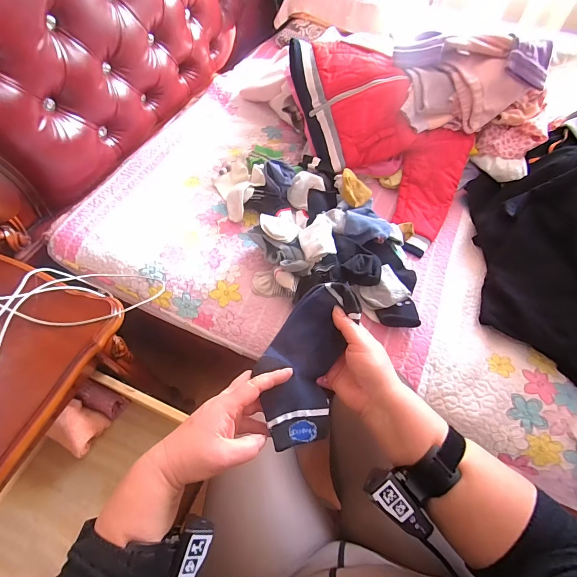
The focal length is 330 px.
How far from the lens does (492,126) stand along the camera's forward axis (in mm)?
761

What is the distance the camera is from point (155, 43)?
845 mm

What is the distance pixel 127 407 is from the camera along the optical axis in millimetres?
655

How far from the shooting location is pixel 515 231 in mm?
664

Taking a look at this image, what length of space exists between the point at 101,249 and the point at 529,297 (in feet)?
2.802

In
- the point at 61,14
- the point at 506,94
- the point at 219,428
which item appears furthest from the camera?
the point at 506,94

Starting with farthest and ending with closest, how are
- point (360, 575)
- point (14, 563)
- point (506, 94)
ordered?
point (506, 94) → point (14, 563) → point (360, 575)

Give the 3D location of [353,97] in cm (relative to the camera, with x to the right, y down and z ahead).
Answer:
(14.4, -42.4, 73.0)

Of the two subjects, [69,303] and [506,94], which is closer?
[69,303]

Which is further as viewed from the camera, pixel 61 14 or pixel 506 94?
pixel 506 94

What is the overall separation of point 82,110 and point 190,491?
818 millimetres

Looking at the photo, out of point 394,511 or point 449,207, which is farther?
point 449,207

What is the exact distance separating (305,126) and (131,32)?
44.0cm

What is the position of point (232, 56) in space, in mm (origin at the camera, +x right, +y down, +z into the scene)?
(-187, -774, 1098)

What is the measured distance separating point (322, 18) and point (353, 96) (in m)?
0.550

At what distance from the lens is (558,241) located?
61.6 centimetres

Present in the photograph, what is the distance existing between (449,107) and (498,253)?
13.31 inches

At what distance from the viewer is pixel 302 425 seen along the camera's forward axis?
358mm

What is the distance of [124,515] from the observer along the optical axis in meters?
0.282

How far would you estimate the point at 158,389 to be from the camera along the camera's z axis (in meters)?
0.880

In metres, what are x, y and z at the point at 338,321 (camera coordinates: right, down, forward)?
(0.061, 0.039, 0.398)

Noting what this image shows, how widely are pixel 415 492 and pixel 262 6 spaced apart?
140.2 centimetres

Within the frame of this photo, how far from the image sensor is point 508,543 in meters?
0.290
